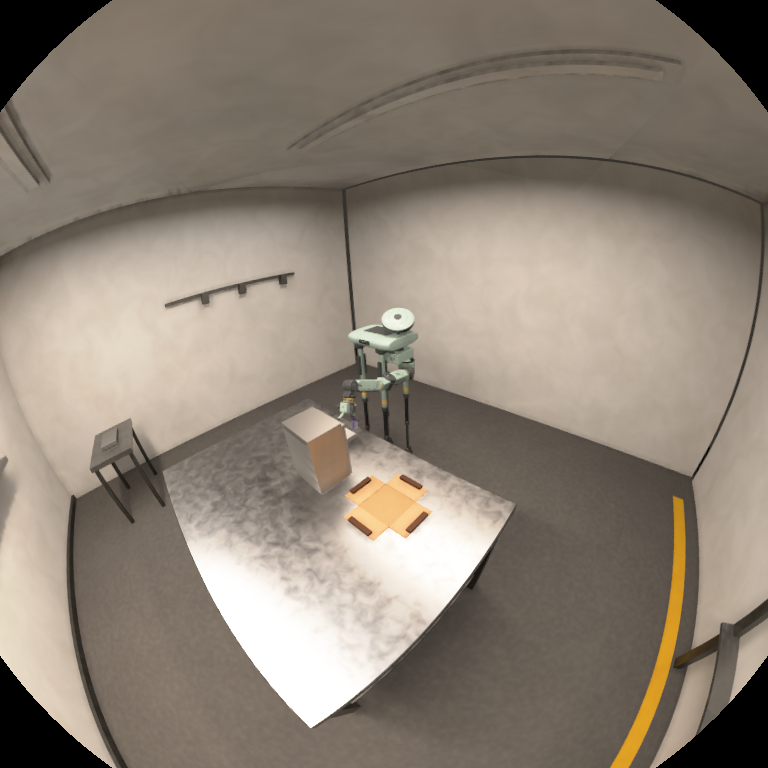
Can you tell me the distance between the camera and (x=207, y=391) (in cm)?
315.3

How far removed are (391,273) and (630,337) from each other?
3145 mm

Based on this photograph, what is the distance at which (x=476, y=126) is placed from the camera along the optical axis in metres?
1.48

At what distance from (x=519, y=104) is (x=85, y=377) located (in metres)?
4.57

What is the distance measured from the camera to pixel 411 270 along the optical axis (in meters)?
3.58

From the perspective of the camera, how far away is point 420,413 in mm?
3467

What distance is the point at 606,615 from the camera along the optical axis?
1007mm

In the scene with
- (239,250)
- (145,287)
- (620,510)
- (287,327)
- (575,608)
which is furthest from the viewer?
(287,327)

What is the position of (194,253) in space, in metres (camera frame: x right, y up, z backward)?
(-2.195, 1.512, -2.531)

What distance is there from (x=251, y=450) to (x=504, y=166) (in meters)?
3.46

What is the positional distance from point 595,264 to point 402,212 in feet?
8.07

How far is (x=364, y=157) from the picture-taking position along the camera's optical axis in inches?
91.08

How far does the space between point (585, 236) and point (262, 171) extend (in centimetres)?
337.1

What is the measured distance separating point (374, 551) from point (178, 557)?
1944 mm

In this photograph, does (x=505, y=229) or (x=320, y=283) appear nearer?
(x=505, y=229)

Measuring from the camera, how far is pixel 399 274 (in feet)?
12.28

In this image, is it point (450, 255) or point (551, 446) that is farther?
point (450, 255)

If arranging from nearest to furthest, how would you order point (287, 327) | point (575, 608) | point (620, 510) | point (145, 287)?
point (575, 608) < point (620, 510) < point (145, 287) < point (287, 327)

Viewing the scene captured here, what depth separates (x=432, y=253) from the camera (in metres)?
3.27

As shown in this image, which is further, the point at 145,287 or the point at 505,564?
the point at 145,287

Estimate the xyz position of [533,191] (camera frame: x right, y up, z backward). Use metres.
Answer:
(1.516, 1.952, -2.131)

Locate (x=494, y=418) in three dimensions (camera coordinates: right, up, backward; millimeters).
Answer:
(1344, -420, -3255)

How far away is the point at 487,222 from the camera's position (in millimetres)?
2629
